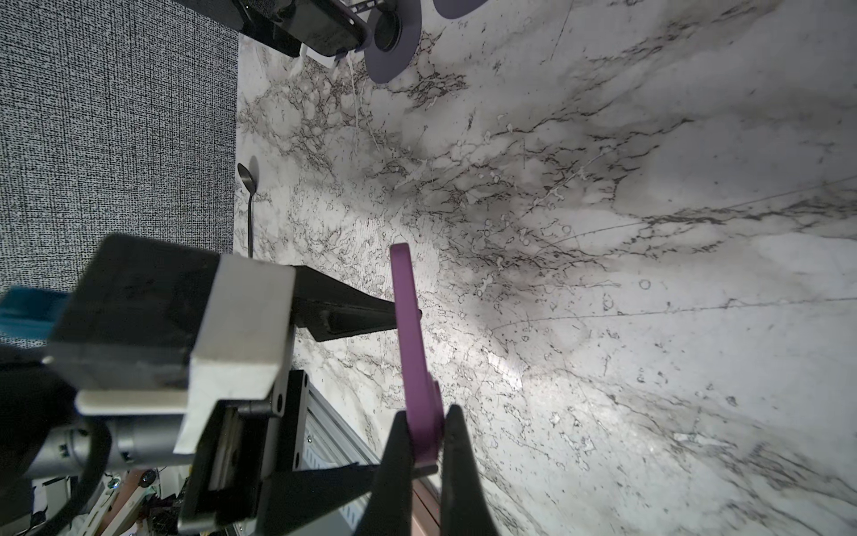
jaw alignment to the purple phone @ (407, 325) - Left 0.2 cm, up 2.7 cm
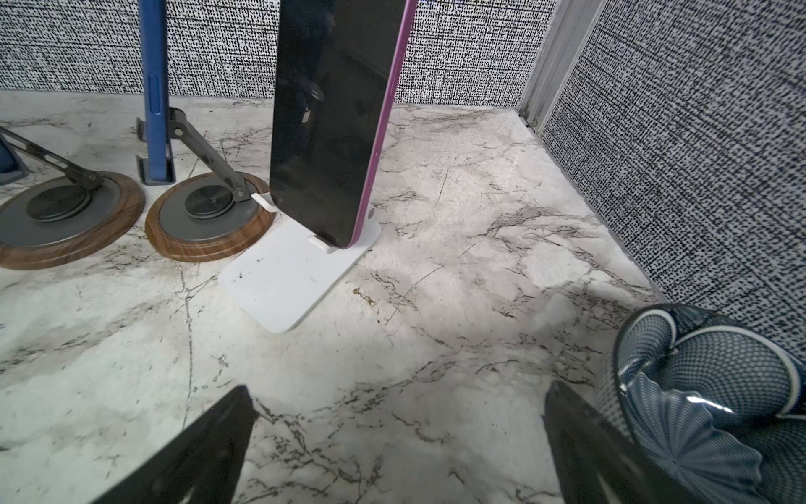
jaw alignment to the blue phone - Left 10.8 cm, up 8.8 cm
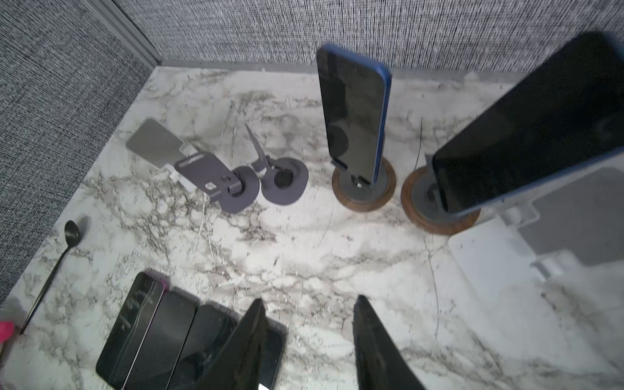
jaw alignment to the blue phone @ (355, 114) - Right 5.0 cm, up 5.3 cm
